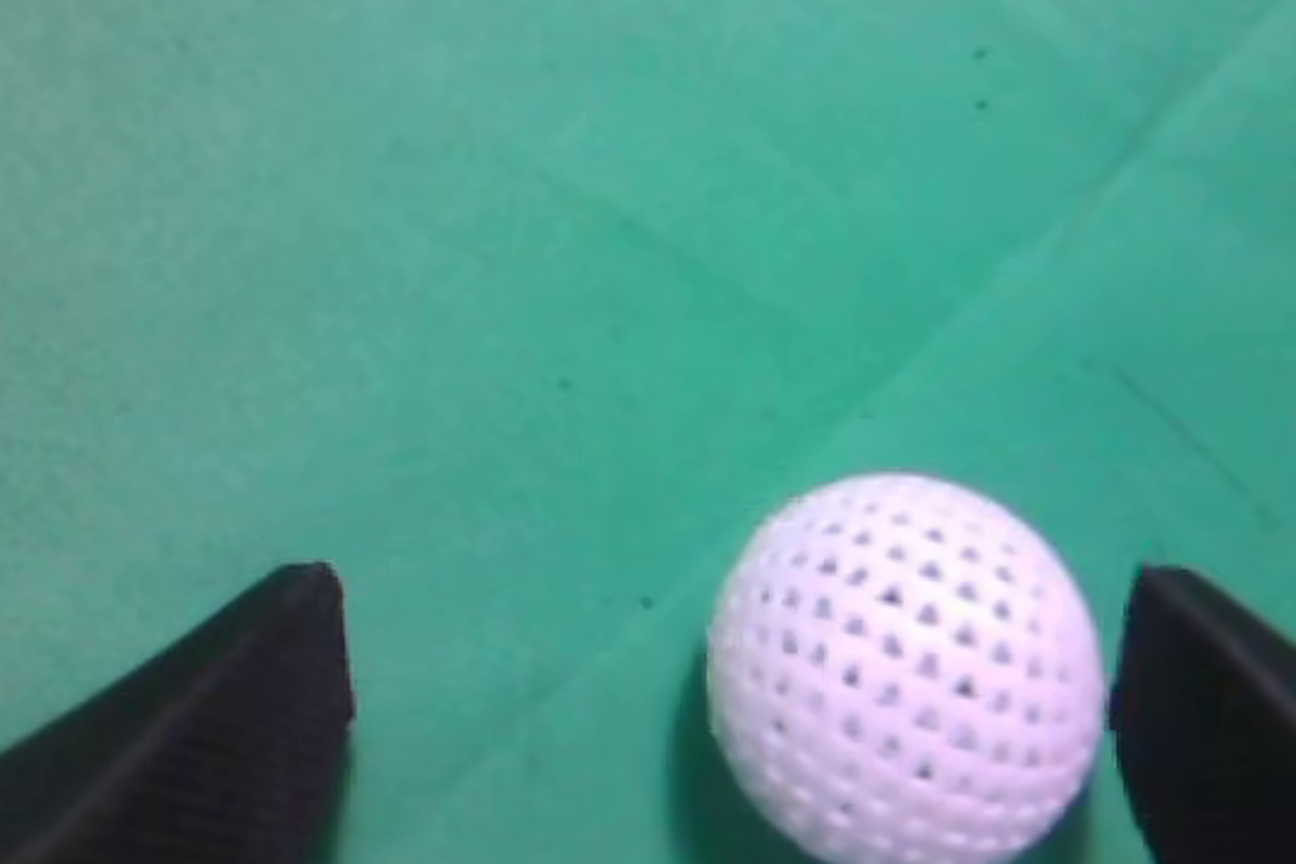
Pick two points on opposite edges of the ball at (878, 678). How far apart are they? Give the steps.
Physical size ≈ 3.9 cm
Edge pixels: (707, 678), (1103, 678)
Size in the image = 1103 − 707 = 396 px
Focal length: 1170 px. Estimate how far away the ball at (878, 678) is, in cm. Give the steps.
Depth = focal length × physical size ÷ size in the image = 1170 × 3.9 ÷ 396 = 11.5 cm
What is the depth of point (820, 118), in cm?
14.6
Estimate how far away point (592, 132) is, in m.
0.14
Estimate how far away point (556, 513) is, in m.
0.14
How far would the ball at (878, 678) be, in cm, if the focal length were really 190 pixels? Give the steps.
Depth = focal length × physical size ÷ size in the image = 190 × 3.9 ÷ 396 = 1.9 cm
